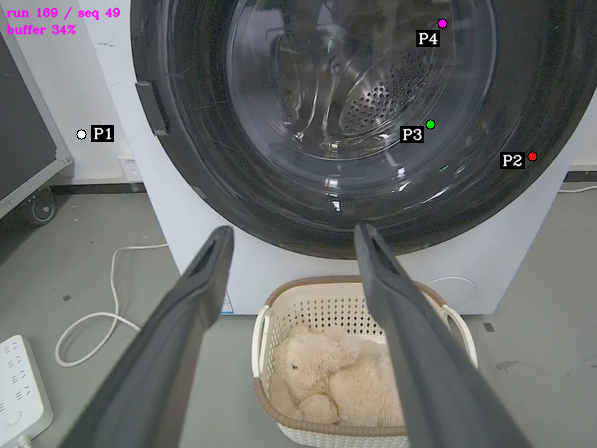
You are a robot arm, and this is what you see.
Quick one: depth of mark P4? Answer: 33.4 centimeters
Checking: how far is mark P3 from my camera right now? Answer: 40.3 centimeters
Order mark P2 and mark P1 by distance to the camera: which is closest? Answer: Mark P2
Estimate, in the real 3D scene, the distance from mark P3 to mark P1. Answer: 110.6 centimeters
